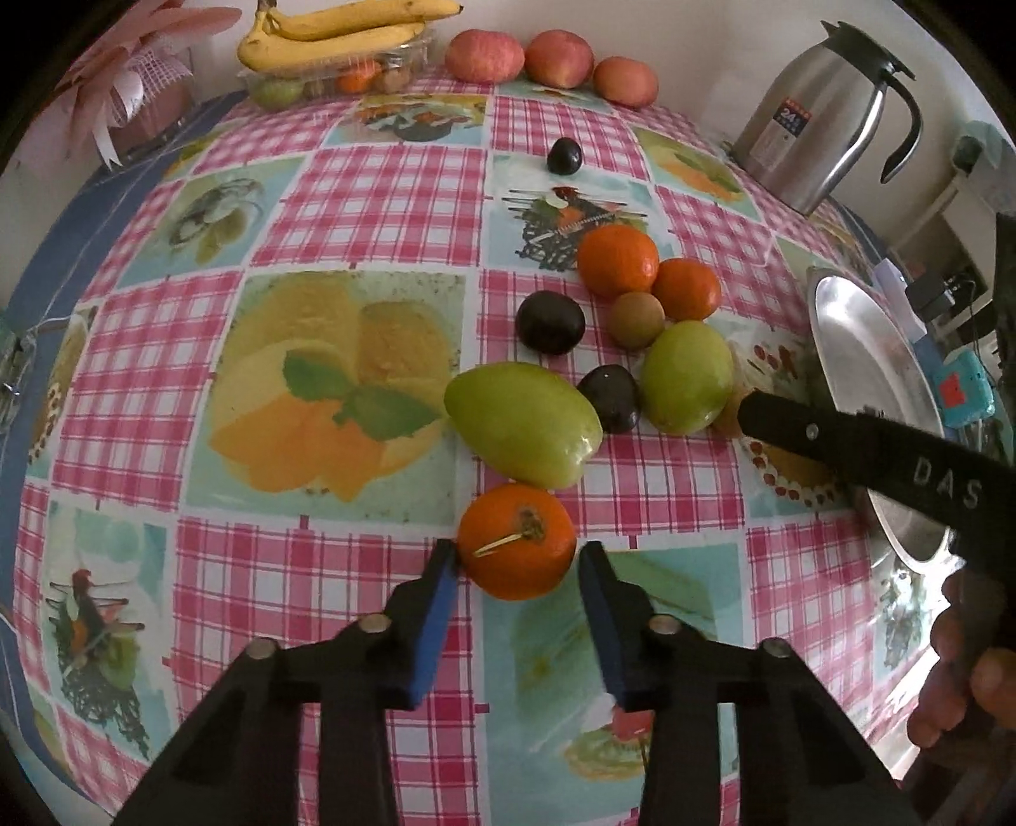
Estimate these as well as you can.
Question: the orange at x=531, y=563, width
[meters] Roughly is fine. Digits only.
Answer: 0.03

Question: Quick one: depth of the orange at x=531, y=563 in meters? Roughly is fine. Digits only.
Answer: 0.11

